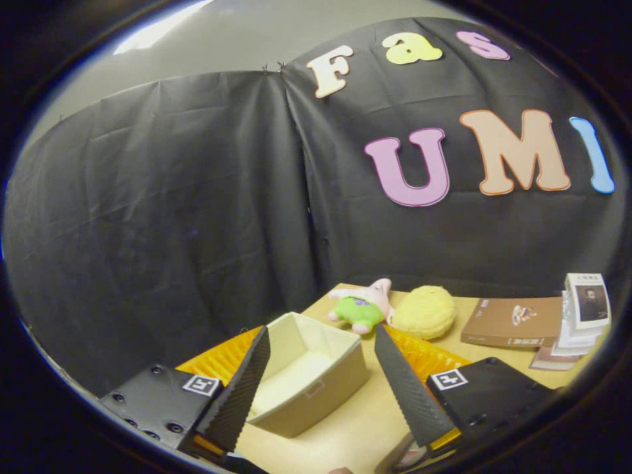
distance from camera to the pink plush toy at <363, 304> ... 52.6 cm
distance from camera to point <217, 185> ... 78.9 cm
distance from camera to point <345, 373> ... 28.8 cm
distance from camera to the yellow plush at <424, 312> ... 42.1 cm
